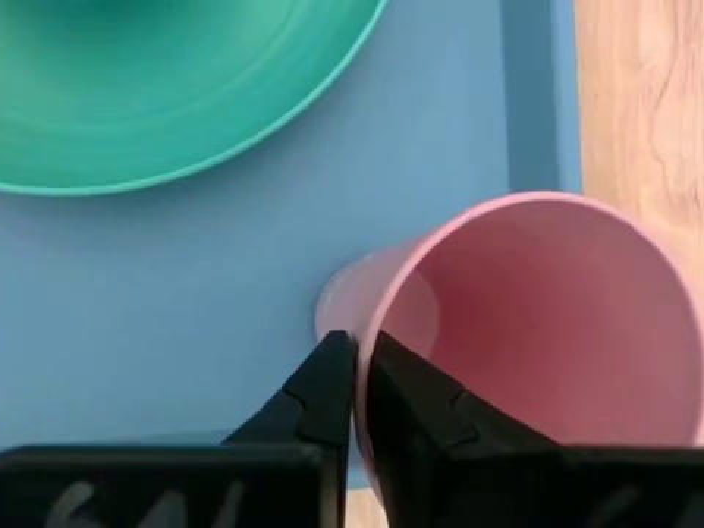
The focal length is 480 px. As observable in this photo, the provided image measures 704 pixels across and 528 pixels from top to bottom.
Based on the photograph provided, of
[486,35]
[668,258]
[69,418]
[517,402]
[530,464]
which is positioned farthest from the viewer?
[486,35]

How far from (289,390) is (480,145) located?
0.175 meters

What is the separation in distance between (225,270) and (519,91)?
15.0cm

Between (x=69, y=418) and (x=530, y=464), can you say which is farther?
(x=69, y=418)

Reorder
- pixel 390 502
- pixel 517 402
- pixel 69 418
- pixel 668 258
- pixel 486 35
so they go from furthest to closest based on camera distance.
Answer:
pixel 486 35 → pixel 69 418 → pixel 517 402 → pixel 668 258 → pixel 390 502

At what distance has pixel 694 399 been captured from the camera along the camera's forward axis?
0.108m

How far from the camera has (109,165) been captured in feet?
0.543

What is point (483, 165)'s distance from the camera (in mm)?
218

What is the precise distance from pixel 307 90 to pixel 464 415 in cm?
13.6

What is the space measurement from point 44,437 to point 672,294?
8.27 inches

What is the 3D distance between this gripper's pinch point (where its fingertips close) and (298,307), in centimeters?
9.1

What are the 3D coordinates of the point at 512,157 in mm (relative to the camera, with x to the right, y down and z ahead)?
(71, -48, 219)

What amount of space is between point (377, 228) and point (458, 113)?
0.064 meters

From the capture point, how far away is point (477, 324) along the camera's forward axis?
16.9 centimetres

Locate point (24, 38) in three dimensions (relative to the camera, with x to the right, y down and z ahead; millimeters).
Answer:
(-128, -88, 173)

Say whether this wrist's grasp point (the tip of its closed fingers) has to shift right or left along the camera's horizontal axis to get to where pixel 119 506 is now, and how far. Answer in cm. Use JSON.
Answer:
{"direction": "left", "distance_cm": 1.8}

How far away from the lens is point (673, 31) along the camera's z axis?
0.242 m

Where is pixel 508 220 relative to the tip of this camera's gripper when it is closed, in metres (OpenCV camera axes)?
(0.037, -0.029, 0.007)

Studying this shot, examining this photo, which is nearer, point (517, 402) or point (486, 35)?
point (517, 402)

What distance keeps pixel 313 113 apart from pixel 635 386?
15.1cm

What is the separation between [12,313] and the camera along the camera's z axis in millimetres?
174

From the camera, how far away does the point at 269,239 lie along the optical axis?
19.6cm

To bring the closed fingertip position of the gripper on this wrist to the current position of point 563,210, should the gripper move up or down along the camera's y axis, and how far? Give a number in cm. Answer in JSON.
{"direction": "up", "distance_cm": 3.0}

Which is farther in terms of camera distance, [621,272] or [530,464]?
[621,272]

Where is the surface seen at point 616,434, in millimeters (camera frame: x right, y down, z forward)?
(63, 41, 118)

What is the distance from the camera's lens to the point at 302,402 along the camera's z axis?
69mm

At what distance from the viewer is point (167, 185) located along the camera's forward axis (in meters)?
0.188
